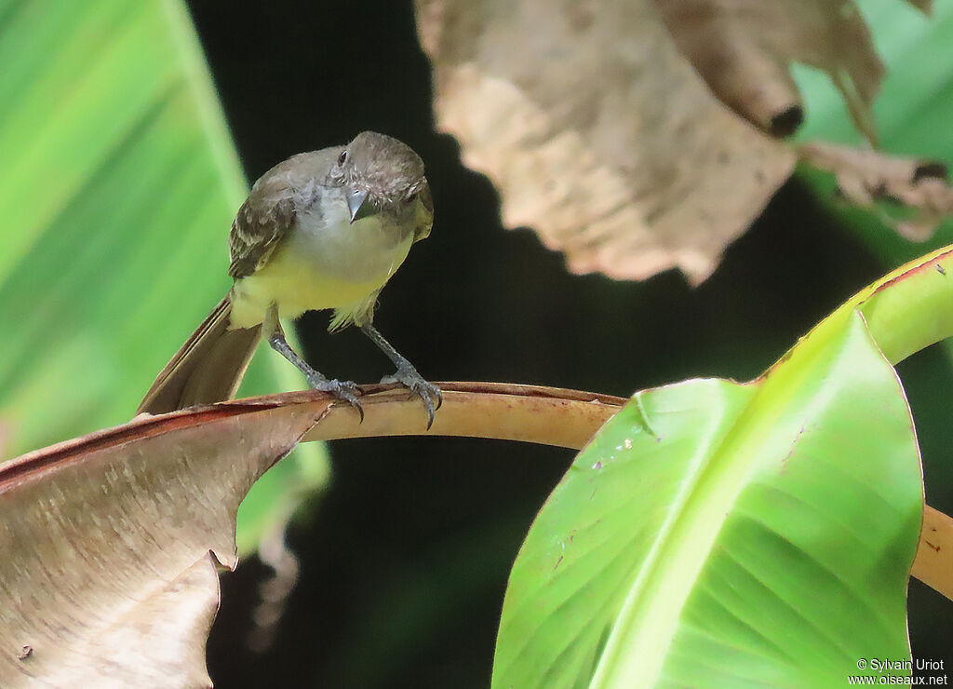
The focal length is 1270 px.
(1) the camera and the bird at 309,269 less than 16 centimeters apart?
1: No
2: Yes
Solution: 1
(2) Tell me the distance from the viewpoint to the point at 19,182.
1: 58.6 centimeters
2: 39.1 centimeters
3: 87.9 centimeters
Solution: 2
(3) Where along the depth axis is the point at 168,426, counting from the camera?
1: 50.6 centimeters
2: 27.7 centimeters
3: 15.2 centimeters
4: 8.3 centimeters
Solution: 2
